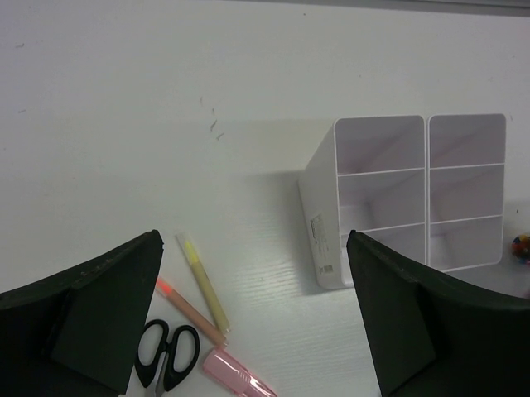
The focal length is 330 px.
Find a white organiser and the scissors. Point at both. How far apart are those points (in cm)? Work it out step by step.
White organiser: at (422, 192), depth ≈ 32.0 cm
Scissors: at (168, 378), depth ≈ 31.3 cm
Gap across the image ≈ 30.9 cm
Depth gap = 32.0 - 31.3 = 0.7 cm
Total distance = √(gap across the image² + depth gap²) = √(30.9² + 0.7²) = 30.9 cm
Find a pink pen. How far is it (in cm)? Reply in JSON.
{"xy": [219, 365], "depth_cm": 32.2}
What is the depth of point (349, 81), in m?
0.479
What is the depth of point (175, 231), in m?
0.364
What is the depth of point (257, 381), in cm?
33.0
